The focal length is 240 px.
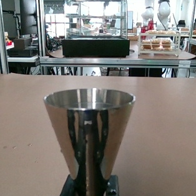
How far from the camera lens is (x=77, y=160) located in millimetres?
111

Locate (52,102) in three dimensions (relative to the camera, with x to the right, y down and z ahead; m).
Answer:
(-0.023, 0.002, 0.121)

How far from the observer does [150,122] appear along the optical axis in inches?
24.57

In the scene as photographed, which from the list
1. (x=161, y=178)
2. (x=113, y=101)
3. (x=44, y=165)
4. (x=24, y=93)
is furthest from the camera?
(x=24, y=93)

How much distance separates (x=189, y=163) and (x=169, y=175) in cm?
5.9

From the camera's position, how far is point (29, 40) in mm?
1960

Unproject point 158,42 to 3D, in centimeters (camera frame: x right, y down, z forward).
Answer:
(48.5, -44.2, 193.6)

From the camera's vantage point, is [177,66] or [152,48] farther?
[152,48]

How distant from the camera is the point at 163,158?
0.457 meters

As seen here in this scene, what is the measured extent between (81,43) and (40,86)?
0.830 metres

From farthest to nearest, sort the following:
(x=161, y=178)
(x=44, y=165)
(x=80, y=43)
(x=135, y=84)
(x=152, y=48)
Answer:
1. (x=152, y=48)
2. (x=80, y=43)
3. (x=135, y=84)
4. (x=44, y=165)
5. (x=161, y=178)

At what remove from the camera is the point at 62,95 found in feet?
0.433

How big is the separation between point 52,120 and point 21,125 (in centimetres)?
52.7

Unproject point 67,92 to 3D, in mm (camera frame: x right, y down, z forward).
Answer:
(-17, -3, 135)

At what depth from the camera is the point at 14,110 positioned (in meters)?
0.706

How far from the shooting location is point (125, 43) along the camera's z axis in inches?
68.33

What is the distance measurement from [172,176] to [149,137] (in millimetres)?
148

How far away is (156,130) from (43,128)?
0.272m

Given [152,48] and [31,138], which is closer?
[31,138]

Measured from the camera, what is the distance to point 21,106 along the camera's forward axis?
2.433ft

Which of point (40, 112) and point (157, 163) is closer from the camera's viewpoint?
point (157, 163)

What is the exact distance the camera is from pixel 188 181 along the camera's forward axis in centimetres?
39.0

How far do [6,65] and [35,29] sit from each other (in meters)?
0.995
